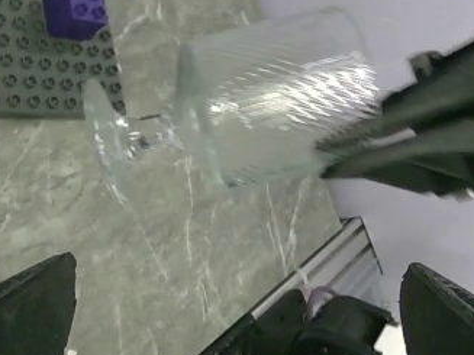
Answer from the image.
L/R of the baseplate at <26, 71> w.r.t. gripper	left
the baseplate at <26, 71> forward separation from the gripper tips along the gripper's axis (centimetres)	27.7
